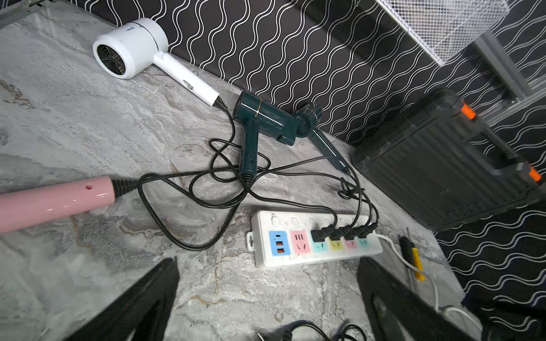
If the pink blow dryer is dragged toward the black plug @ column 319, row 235, which side of the pink blow dryer leads, left or right? -> right
If a vertical crop line were drawn between the pink blow dryer and the white power strip, which side, right or left, should you keep to retain the pink blow dryer? -> left
